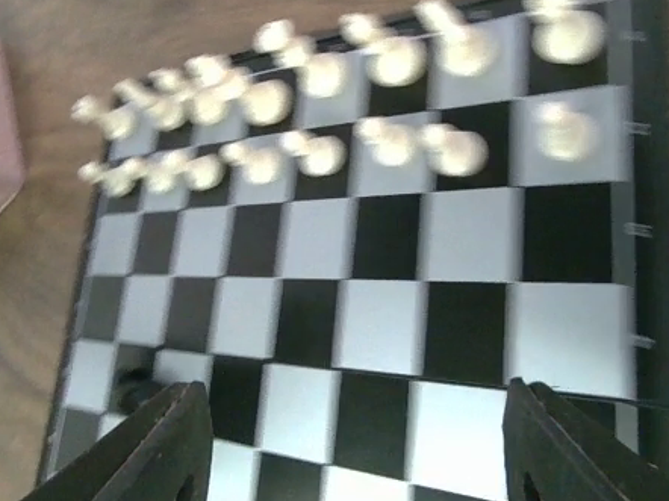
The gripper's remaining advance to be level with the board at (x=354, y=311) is 0.107 meters.
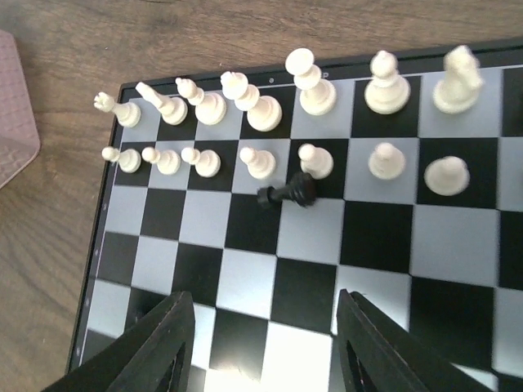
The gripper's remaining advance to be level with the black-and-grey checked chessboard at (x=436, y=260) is 0.042 meters.
